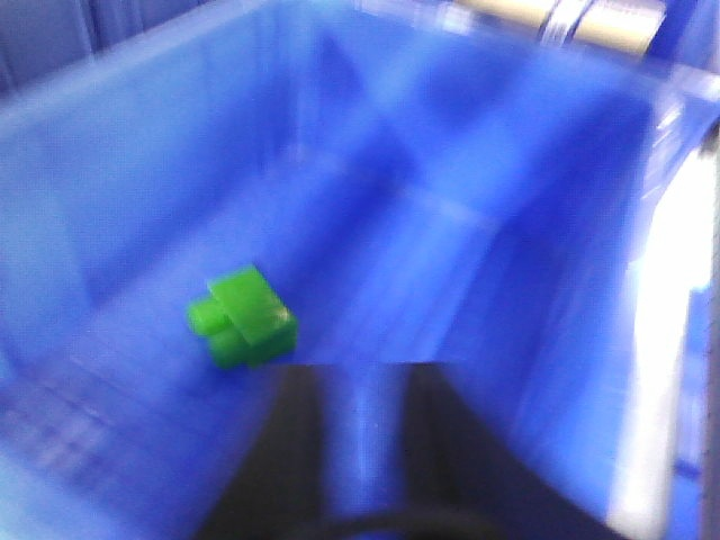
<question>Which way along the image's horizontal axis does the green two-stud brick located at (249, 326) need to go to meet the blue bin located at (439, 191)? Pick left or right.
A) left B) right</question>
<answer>B</answer>
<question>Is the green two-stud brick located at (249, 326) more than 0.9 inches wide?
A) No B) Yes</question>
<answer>B</answer>
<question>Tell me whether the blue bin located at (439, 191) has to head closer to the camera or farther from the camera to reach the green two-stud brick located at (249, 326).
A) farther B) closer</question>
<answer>B</answer>
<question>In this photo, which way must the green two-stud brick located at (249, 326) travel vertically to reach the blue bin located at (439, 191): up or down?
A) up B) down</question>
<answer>A</answer>
